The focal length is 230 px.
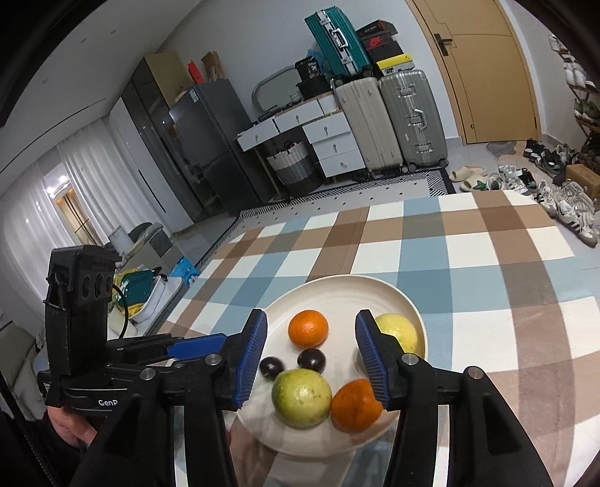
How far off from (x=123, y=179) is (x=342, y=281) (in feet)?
12.666

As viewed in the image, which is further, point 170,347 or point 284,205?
point 284,205

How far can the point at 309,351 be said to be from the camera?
20.4 centimetres

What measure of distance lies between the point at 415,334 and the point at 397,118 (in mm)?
1583

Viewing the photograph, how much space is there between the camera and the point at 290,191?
79.05 inches

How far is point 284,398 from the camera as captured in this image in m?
0.149

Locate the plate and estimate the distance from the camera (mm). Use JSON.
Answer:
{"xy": [337, 292], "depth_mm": 264}

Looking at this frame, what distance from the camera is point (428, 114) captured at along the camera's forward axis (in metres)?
1.143

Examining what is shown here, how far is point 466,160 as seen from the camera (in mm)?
1311

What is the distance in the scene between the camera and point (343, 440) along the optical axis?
135 millimetres

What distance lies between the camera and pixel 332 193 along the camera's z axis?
5.697 feet

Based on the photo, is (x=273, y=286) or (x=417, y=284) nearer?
(x=417, y=284)

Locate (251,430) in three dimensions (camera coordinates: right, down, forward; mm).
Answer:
(-51, 147, 153)

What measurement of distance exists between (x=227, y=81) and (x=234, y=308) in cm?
250.7

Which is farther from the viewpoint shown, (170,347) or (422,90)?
(422,90)

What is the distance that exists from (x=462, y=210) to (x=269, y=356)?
0.341m

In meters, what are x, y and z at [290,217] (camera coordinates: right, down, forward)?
(-0.153, -0.318, 1.709)

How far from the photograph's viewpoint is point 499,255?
20.9 centimetres
